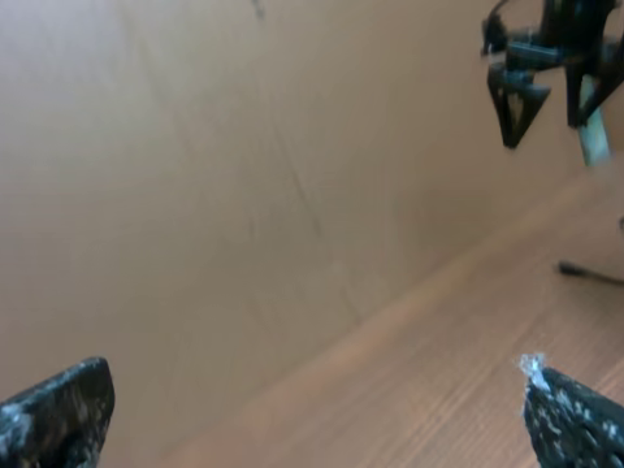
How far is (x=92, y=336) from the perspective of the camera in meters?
0.566

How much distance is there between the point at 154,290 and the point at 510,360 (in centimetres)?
46.9

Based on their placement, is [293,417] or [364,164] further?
[364,164]

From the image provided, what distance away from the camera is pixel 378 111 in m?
0.724

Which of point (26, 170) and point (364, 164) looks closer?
point (26, 170)

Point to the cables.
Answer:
[575, 269]

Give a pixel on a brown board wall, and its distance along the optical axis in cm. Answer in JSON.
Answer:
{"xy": [170, 170], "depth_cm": 59.6}

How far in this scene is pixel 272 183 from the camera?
0.656 m

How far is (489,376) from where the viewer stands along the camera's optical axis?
473mm

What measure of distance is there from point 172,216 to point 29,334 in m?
0.228

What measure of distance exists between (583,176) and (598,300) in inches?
19.92

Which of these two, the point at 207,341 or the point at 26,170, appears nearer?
the point at 26,170

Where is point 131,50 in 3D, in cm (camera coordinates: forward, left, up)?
(56.9, 24.0, 24.5)

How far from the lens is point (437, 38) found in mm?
766

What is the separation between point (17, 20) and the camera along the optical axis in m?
0.518

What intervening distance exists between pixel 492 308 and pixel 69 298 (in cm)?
57.1

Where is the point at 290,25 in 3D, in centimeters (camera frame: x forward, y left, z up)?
(65.5, 3.3, 32.4)

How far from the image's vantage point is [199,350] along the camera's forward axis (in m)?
0.621

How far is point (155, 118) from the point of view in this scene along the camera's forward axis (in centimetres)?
58.5
